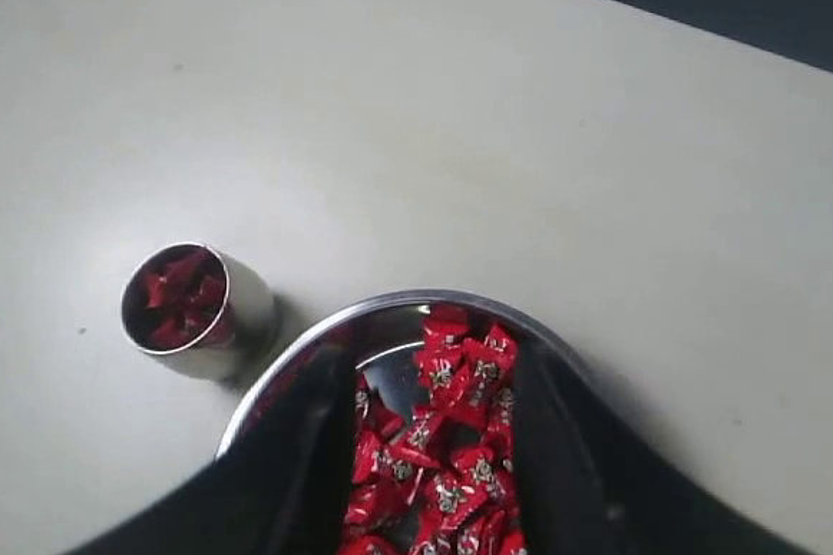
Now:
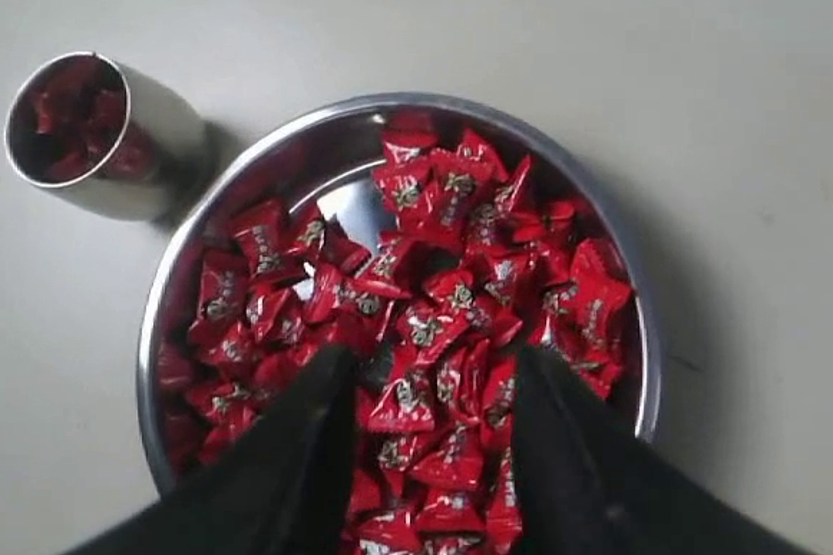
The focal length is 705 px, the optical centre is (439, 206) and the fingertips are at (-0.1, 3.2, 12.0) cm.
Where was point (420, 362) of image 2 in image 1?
[444, 527]
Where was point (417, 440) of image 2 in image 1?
out of view
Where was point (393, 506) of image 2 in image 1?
out of view
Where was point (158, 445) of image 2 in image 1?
out of view
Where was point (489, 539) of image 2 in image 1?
out of view
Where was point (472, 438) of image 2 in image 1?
out of view
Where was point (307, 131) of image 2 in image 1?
[363, 315]
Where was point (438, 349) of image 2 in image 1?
[460, 516]
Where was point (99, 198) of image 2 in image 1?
[185, 360]
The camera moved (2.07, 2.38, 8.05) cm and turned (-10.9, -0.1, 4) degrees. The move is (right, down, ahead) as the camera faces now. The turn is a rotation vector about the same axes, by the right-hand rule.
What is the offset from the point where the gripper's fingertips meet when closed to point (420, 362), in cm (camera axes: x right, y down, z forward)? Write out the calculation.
Same point in image 1: (444, 527)
Lens distortion: small
Without the rotation = (444, 527) rotated by (10.9, 0.1, -4) degrees = (461, 375)
Parallax in x = 461 - 420 = 41 px
Pixels from centre = 461 - 439 = 22 px
Depth = (focal length * move right - pixels from centre * move ahead) / parallax = (705 * 2.07 - 22 * 8.05) / 41 = (1459.35 - 177.1) / 41 = 1282.25 / 41 = 31.3 cm
Right of the camera = (x - centre x) * depth / focal length = (420 - 439) * 31.3 / 705 = -0.8 cm
Down from the camera = (y - centre y) * depth / focal length = (362 - 206) * 31.3 / 705 = 6.9 cm
Offset = (right, down, depth) - fingertips = (-0.8, 6.9, 31.3) - (-0.1, 3.2, 12.0) = (-0.7, 3.7, 19.3) cm
Between the fingers? no
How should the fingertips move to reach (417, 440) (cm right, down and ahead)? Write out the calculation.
Same point in image 1: out of view, so can't triangulate
Depth by eye ≈ 30.3 cm
Right of the camera = (x - centre x) * depth / focal length = (417 - 439) * 30.3 / 705 = -0.9 cm
Down from the camera = (y - centre y) * depth / focal length = (440 - 206) * 30.3 / 705 = 10.1 cm
Offset = (right, down, depth) - fingertips = (-0.9, 10.1, 30.3) - (-0.1, 3.2, 12.0) = (-0.8, 6.9, 18.3) cm
Between the fingers? no
